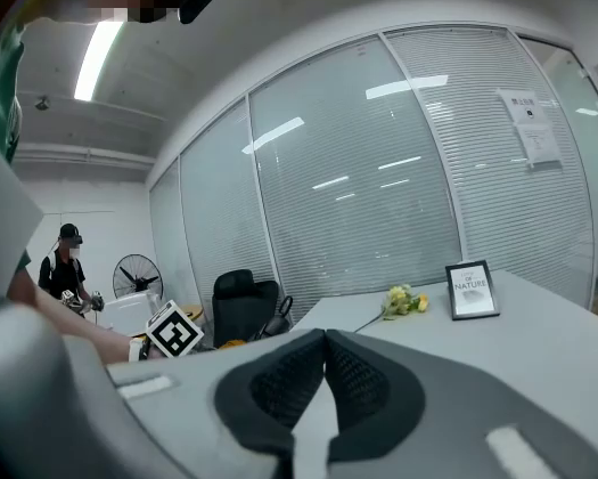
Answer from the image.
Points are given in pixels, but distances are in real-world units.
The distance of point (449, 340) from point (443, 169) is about 77.9 centimetres.
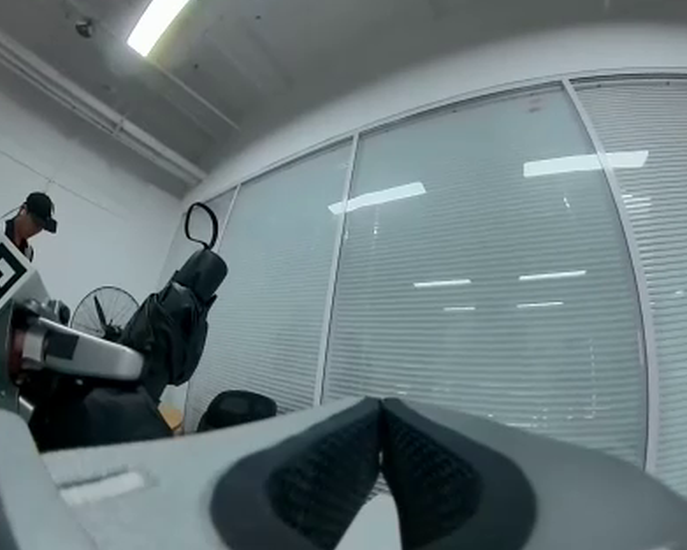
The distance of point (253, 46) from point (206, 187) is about 147.9 centimetres.
